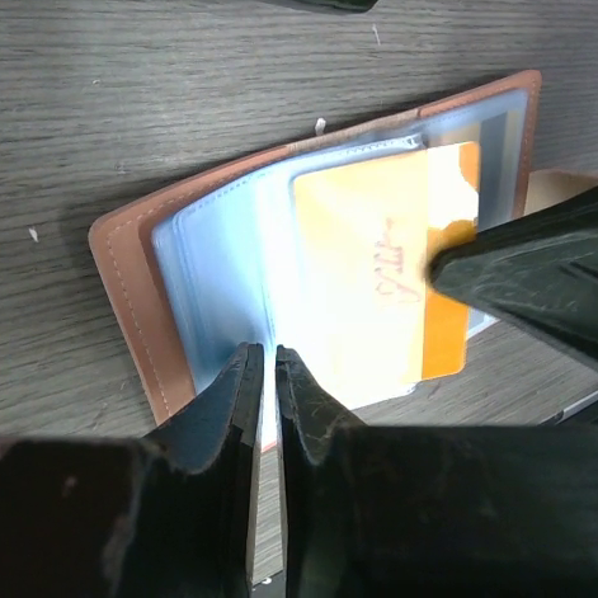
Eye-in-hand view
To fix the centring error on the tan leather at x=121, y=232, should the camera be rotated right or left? Left
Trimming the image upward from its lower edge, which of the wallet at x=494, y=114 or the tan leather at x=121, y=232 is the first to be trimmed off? The tan leather
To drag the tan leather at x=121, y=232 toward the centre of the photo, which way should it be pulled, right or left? Right
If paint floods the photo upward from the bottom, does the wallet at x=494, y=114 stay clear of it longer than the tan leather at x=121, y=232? Yes
